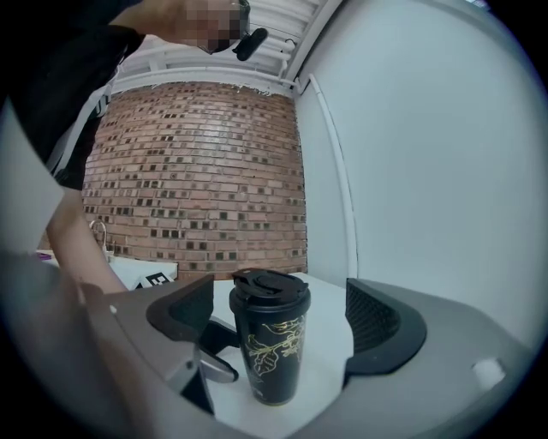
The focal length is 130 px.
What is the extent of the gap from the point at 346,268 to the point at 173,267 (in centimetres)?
91.3

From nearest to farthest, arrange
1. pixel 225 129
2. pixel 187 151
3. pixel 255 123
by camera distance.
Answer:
1. pixel 187 151
2. pixel 225 129
3. pixel 255 123

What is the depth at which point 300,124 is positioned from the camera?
1.03m

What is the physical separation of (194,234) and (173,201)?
24.7 cm

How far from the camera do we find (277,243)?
2.739 ft

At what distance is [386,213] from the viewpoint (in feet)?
1.29

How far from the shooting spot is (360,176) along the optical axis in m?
0.50

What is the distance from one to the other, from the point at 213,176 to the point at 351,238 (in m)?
0.85

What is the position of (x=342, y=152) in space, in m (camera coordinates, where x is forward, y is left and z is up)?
(0.595, -0.349, 0.341)

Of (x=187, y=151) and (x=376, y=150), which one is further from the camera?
(x=187, y=151)

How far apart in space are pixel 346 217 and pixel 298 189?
0.47 meters

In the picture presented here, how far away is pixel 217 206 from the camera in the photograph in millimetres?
747

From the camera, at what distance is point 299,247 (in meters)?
0.88

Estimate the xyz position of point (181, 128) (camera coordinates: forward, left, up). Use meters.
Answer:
(0.720, 0.699, 0.659)

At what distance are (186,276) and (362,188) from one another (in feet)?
3.36

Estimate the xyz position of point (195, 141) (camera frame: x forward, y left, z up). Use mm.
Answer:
(747, 567, 534)

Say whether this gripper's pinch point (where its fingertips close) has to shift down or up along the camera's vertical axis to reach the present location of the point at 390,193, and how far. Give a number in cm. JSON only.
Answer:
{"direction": "up", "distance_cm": 14.0}

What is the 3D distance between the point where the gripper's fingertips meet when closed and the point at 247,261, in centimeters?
70.6

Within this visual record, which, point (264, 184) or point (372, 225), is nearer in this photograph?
point (372, 225)

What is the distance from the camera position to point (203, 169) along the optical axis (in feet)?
2.44

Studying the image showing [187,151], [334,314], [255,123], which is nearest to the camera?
[334,314]

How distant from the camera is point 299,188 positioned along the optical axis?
95.1 cm

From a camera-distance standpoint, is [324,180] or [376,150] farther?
[324,180]

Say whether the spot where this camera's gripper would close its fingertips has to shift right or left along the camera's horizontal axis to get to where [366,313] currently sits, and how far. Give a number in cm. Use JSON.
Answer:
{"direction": "right", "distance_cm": 5.8}

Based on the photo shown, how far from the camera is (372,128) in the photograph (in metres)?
0.41

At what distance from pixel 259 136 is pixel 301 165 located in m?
0.41

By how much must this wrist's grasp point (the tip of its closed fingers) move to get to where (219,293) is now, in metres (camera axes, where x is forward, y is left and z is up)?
(0.381, 0.239, -0.279)
